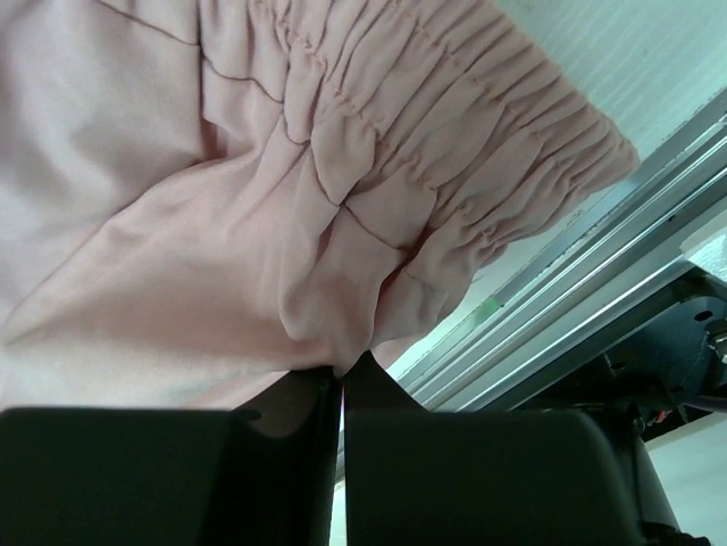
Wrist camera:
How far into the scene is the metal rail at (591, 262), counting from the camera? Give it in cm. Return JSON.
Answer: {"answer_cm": 17.7}
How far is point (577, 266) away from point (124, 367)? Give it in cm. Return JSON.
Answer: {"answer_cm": 17.8}
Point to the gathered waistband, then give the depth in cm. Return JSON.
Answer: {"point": [454, 183], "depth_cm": 11.8}
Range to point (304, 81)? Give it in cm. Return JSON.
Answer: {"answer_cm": 11.0}
